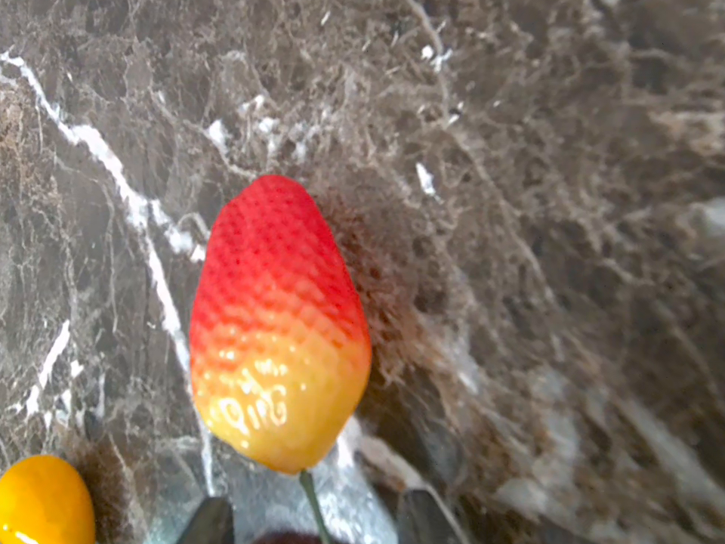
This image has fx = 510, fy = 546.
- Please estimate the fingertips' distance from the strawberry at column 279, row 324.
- around 3.4 cm
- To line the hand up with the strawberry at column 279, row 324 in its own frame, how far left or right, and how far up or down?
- 0.6 cm left and 3.0 cm up
